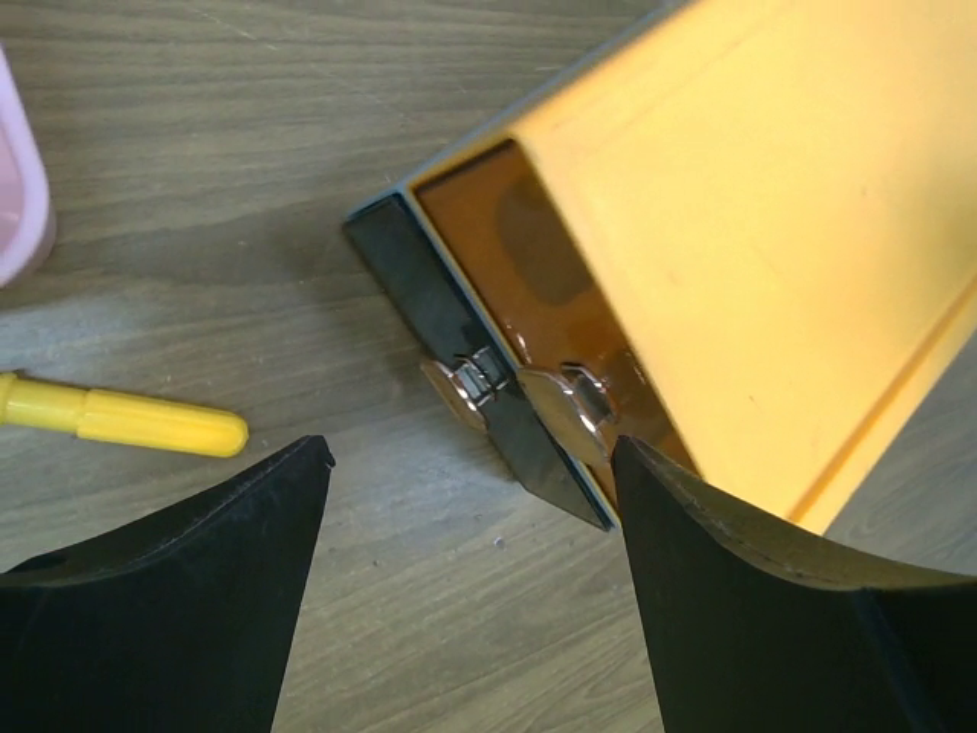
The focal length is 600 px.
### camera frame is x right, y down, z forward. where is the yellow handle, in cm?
(-13.6, 1.5, 20.7)

